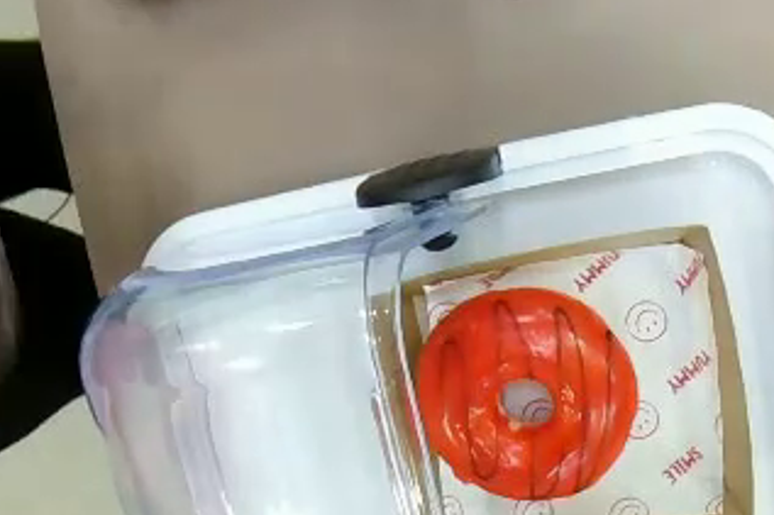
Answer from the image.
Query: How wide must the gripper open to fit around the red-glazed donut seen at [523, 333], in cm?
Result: Somewhere near 9.1cm.
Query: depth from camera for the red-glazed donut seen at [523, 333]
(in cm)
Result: Its depth is about 35.8cm.
